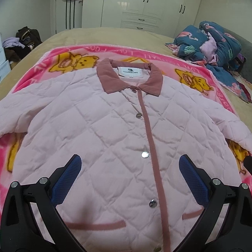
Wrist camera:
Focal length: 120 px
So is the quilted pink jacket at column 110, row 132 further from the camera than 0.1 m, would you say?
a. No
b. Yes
b

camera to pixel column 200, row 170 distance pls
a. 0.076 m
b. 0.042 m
a

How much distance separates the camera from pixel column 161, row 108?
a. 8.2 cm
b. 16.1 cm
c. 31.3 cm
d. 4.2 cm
c

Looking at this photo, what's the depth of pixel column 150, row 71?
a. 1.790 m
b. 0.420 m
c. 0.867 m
b

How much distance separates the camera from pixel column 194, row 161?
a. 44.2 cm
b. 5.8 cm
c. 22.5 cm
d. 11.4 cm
c

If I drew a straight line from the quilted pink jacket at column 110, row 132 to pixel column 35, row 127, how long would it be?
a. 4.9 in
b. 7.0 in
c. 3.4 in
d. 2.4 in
b

